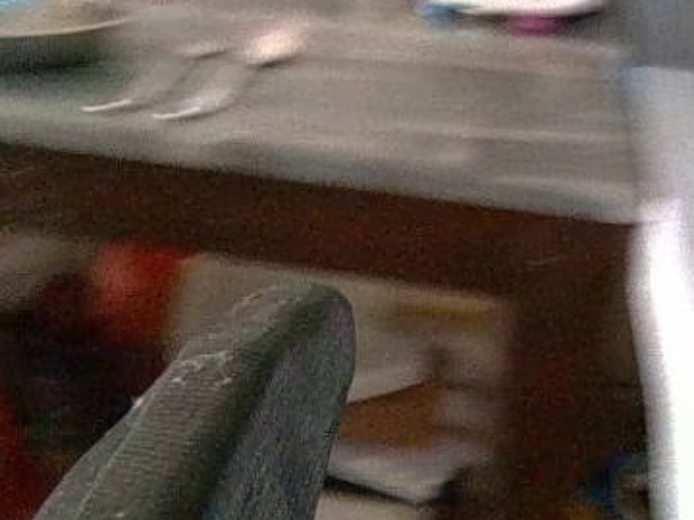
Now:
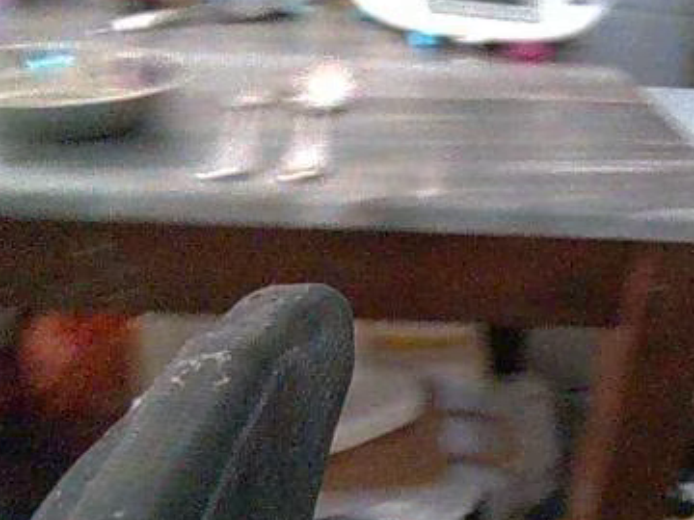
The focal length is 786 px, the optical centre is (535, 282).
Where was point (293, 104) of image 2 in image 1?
[234, 56]
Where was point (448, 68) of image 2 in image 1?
[442, 36]
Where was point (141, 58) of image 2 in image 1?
[98, 3]
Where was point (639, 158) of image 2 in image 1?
[552, 129]
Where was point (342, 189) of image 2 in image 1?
[212, 131]
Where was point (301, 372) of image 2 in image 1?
on the gripper
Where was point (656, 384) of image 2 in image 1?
[546, 362]
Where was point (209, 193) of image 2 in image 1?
[90, 125]
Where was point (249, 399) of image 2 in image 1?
on the gripper
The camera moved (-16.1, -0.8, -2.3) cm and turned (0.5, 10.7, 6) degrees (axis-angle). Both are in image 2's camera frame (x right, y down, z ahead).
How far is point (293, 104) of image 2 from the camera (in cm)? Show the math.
Same point in image 1: (234, 56)
Lens distortion: small
Corrected for the turn = (234, 56) rotated by (-0.5, -10.7, -6) degrees = (27, 85)
Disparity in x = 27 - 293 = -266 px
Pixels from centre = 27 - 535 = -508 px
Depth = (focal length · move right - pixels from centre · move ahead) / disparity = (786 · (-16.1) - (-508) · (-2.3)) / (-266) = (-12654.6 - 1168.4) / (-266) = -13823 / (-266) = 52.0 cm
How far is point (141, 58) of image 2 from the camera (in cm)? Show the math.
Same point in image 1: (98, 3)
Lens distortion: small
Corrected for the turn = (98, 3) rotated by (-0.5, -10.7, -6) degrees = (-149, 34)
Disparity in x = -149 - 141 = -290 px
Pixels from centre = -149 - 535 = -684 px
Depth = (focal length · move right - pixels from centre · move ahead) / disparity = (786 · (-16.1) - (-684) · (-2.3)) / (-290) = (-12654.6 - 1573.2) / (-290) = -14227.8 / (-290) = 49.1 cm
